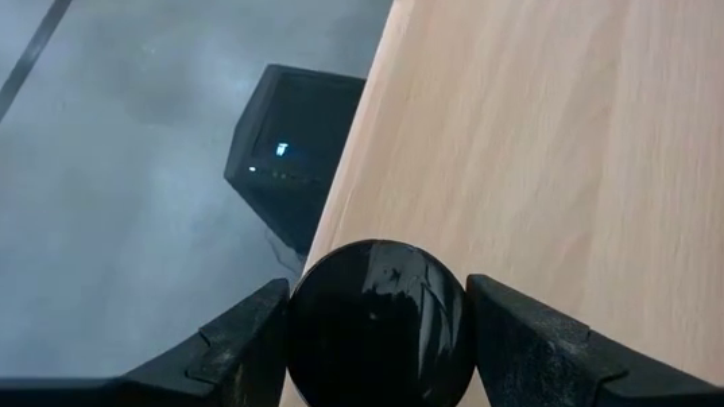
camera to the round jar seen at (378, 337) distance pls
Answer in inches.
approx. 3.6 inches

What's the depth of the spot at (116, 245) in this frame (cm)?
approx. 126.9 centimeters

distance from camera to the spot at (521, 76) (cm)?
approx. 24.5 centimeters

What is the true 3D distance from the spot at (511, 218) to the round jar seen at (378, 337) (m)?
approx. 0.145 meters

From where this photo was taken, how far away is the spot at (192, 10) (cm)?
approx. 157.0 centimeters

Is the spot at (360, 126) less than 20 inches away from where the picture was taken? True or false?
true

